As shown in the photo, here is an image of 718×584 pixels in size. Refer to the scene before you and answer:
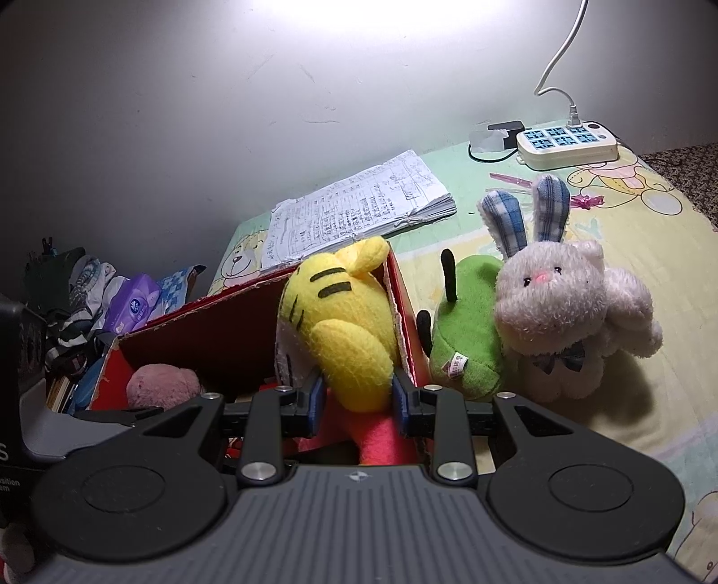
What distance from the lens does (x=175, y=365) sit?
28.8cm

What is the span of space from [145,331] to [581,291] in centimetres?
34.5

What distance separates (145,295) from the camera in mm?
567

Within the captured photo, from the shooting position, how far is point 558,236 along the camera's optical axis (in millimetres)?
197

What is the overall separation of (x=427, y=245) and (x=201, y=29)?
526 mm

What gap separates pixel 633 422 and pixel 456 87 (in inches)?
22.04

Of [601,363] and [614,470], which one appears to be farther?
[601,363]

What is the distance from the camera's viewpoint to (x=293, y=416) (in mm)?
91

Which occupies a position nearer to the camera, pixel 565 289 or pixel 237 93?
pixel 565 289

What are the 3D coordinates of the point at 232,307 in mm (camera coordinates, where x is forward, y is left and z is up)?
(251, 100, -13)

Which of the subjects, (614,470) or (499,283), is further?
(499,283)

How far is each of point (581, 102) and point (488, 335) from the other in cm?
61.2

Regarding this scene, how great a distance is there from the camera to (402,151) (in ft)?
1.90

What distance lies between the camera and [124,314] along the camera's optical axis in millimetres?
516

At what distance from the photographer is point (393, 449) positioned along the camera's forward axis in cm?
11.7

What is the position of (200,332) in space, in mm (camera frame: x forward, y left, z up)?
(266, 139, -36)

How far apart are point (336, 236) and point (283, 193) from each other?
24.1cm

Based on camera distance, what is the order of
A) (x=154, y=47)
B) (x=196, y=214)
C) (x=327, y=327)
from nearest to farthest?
(x=327, y=327) < (x=154, y=47) < (x=196, y=214)

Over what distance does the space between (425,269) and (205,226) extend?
1.689 feet

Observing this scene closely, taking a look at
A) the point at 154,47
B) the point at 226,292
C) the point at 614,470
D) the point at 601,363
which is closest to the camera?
the point at 614,470

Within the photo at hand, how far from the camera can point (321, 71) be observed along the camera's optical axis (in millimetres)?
472

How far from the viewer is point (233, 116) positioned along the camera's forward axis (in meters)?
0.51

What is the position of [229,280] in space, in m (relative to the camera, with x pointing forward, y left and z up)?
(0.516, 0.211, 0.018)
